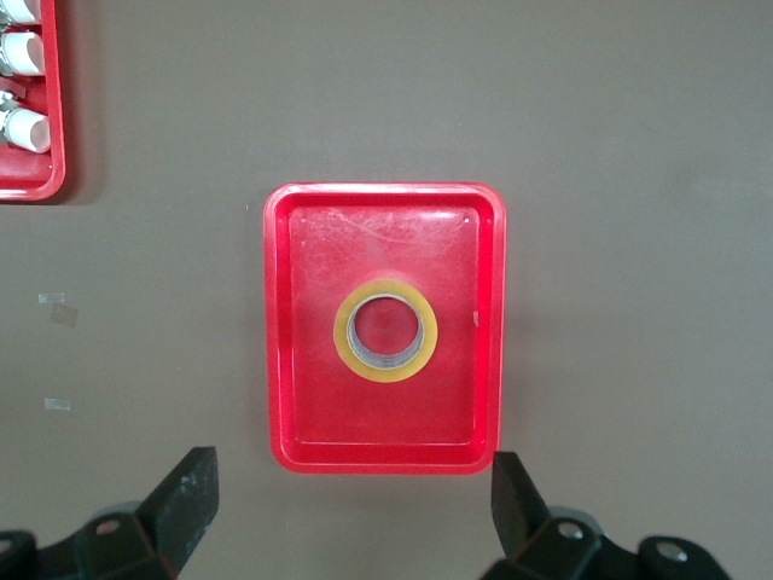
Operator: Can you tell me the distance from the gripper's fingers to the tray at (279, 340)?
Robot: 38.3cm
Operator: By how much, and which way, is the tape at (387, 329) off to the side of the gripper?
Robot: 1.2cm right
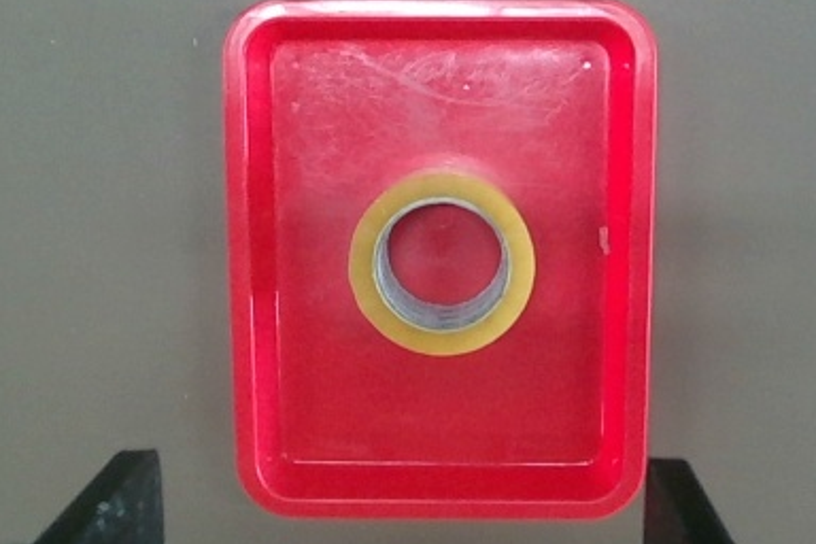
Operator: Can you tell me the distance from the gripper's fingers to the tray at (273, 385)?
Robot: 40.8cm
